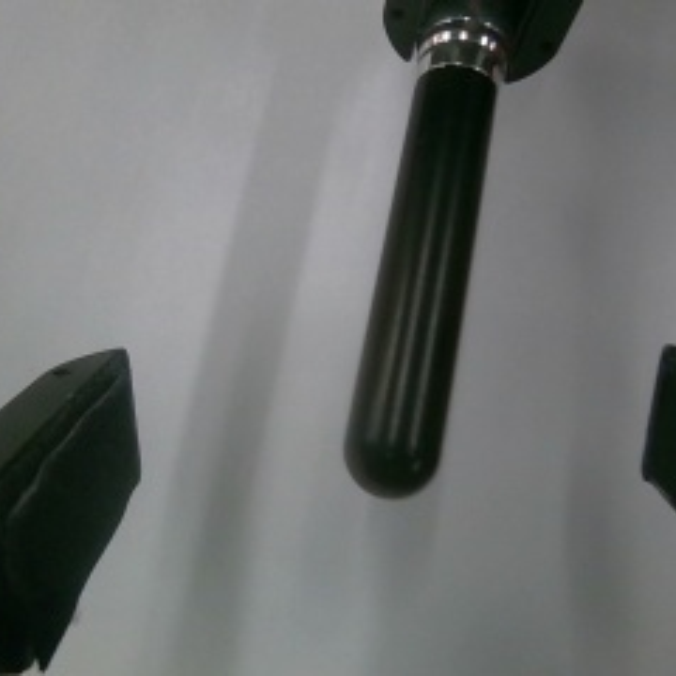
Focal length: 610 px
The black handle appears at a camera distance of 0.100 metres.
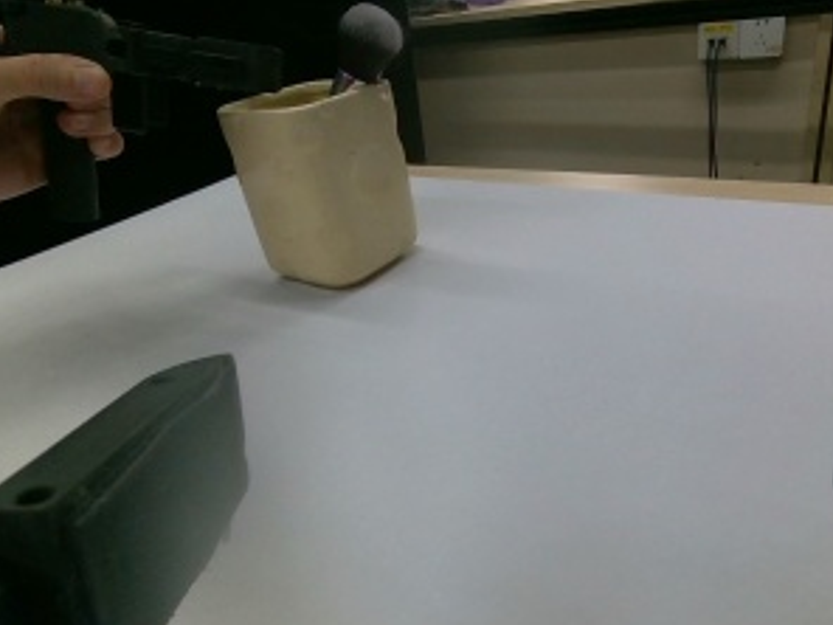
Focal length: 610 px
The black-handled makeup brush appears at a camera distance of 0.330 metres.
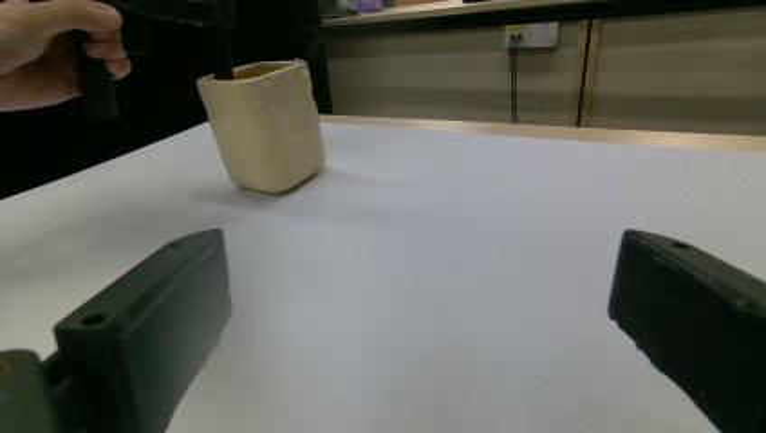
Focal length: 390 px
The cream square cup appears at a camera distance of 0.327 metres.
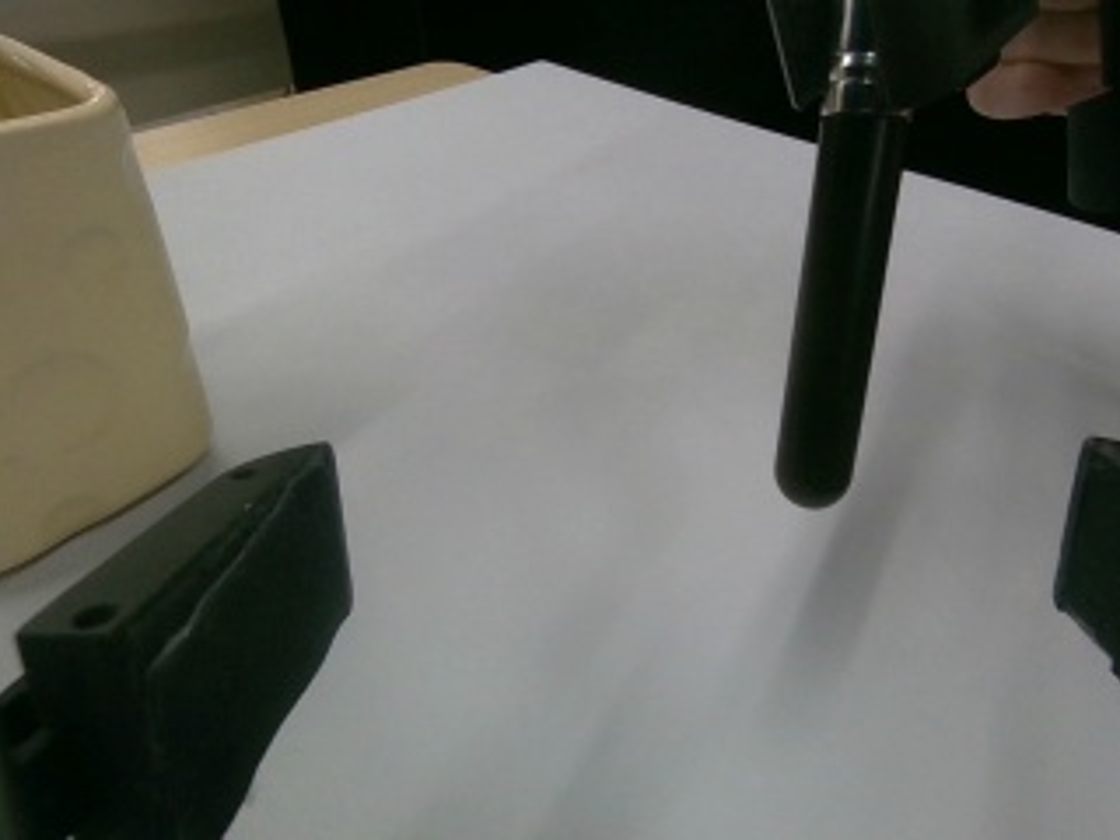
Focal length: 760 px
The black handle @ (859, 145) appears at a camera distance of 0.136 metres.
